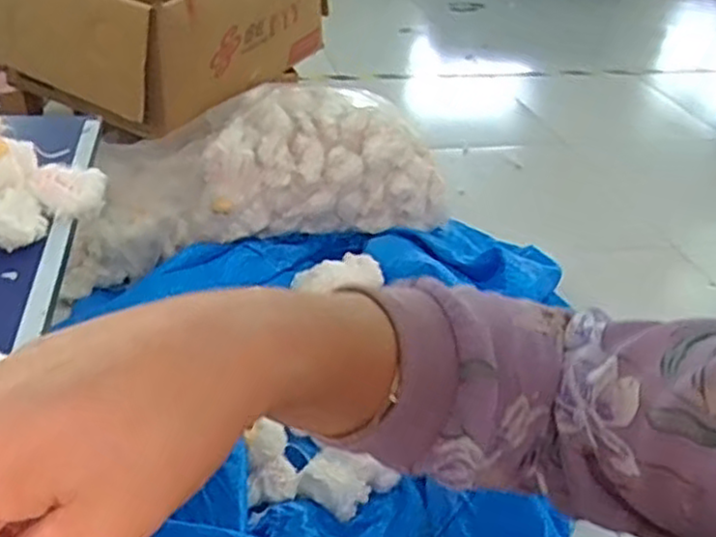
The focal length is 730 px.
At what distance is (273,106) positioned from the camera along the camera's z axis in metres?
1.51

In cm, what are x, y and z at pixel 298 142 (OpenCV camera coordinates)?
(-12.7, -26.7, 154.7)

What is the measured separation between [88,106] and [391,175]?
65.6 centimetres

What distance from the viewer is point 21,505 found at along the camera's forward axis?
20.8 centimetres

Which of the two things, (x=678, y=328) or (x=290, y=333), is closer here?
(x=290, y=333)

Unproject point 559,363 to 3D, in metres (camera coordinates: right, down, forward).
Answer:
(0.098, 0.046, 0.358)

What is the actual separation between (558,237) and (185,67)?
1.10 metres

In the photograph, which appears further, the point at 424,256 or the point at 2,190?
the point at 424,256

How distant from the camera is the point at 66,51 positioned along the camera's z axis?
4.534 feet

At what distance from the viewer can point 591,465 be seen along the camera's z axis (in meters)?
0.35

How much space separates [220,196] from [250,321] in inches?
50.12

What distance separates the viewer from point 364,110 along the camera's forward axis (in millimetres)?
1606

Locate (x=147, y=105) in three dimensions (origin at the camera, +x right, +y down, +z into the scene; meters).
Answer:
(-0.415, -0.321, 1.430)

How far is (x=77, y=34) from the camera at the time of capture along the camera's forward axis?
134.0 centimetres

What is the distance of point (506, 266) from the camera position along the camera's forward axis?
4.707ft

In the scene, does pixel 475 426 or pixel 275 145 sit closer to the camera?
pixel 475 426

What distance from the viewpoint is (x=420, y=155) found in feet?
5.39

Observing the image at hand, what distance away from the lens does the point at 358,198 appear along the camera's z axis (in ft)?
5.28

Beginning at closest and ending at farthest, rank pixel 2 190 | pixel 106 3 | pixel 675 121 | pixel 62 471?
pixel 62 471, pixel 2 190, pixel 106 3, pixel 675 121

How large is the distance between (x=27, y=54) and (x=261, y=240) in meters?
0.60

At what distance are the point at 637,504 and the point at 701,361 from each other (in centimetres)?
7.3

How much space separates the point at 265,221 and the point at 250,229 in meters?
0.04

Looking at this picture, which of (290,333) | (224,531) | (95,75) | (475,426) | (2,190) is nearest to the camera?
(290,333)
